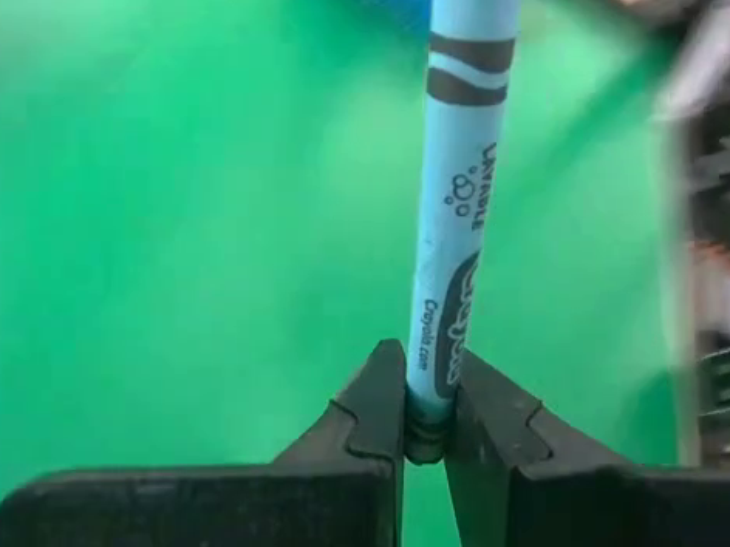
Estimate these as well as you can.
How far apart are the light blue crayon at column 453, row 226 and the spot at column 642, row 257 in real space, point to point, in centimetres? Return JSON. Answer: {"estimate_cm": 40.3}
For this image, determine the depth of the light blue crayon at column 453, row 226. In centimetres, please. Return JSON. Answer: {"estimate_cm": 6.8}
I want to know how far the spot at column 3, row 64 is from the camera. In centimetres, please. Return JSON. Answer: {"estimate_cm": 27.5}
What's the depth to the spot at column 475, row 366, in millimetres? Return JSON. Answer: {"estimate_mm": 89}
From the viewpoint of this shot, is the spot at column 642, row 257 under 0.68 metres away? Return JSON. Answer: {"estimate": true}
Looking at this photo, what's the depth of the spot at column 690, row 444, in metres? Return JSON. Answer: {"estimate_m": 0.327}
